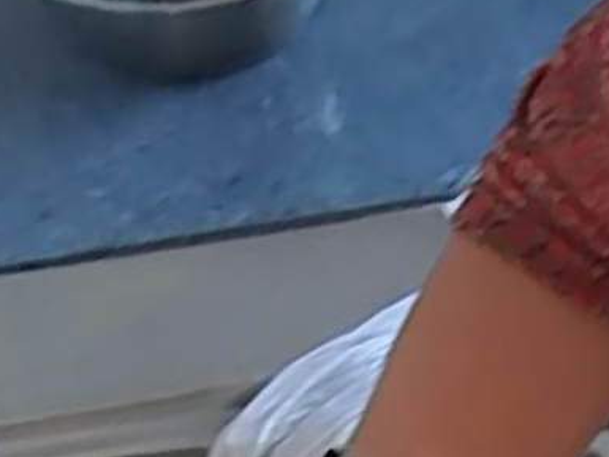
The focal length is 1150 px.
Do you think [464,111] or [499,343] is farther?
[464,111]

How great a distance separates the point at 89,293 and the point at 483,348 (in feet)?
1.229

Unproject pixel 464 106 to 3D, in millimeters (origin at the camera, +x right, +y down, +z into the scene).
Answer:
(116, -89, 845)

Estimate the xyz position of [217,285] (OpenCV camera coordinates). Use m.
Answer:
(-0.057, 0.037, 0.754)

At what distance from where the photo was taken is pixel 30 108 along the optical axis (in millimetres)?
882

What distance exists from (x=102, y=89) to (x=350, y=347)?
30.9 cm

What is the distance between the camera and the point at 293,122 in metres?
0.855

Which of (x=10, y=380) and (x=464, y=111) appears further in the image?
(x=464, y=111)

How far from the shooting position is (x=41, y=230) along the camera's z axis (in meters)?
0.777

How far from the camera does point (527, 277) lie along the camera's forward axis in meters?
0.431

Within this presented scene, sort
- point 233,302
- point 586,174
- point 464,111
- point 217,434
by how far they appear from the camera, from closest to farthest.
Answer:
point 586,174, point 217,434, point 233,302, point 464,111

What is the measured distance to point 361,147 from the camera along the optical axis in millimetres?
827

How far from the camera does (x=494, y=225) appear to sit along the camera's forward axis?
0.428 metres

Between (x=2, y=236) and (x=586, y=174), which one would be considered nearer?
(x=586, y=174)

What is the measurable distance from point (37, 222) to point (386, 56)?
0.304 metres

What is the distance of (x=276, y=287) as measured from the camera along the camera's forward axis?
0.756 metres

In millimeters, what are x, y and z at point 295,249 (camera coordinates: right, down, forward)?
(-6, 14, 768)

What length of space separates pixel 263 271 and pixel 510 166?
34.8cm

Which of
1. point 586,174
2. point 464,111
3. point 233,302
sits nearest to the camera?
point 586,174

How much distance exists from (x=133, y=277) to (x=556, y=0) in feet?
1.373

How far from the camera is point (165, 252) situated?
2.492 ft

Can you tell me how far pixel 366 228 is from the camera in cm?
77.6

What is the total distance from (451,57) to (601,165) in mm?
513
